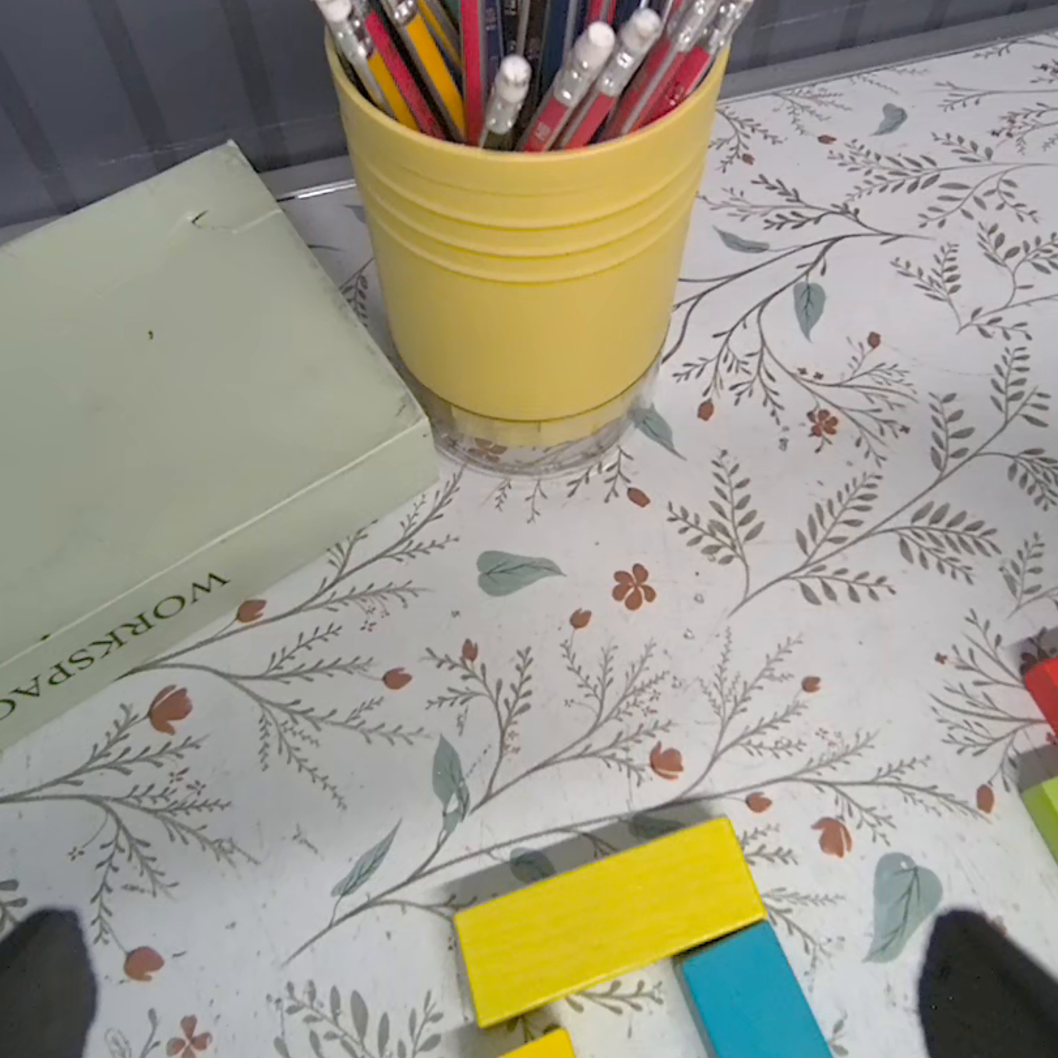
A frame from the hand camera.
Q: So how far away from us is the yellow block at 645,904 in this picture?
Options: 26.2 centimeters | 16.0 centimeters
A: 26.2 centimeters
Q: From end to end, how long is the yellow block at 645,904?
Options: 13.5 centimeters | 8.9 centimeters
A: 8.9 centimeters
